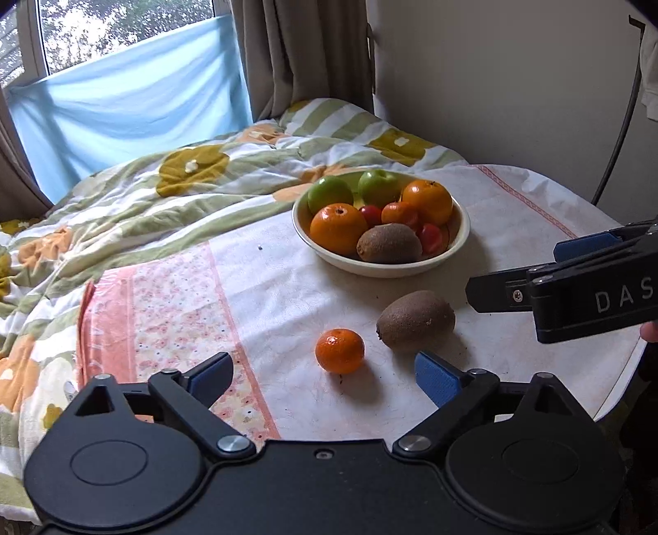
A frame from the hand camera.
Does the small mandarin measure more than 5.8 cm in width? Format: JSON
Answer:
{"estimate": false}
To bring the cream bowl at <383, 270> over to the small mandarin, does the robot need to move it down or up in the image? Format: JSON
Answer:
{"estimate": "down"}
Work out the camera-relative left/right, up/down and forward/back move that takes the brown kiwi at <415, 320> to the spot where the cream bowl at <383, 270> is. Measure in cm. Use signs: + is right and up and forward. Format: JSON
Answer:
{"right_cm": -1.8, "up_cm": 4.0, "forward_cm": 4.0}
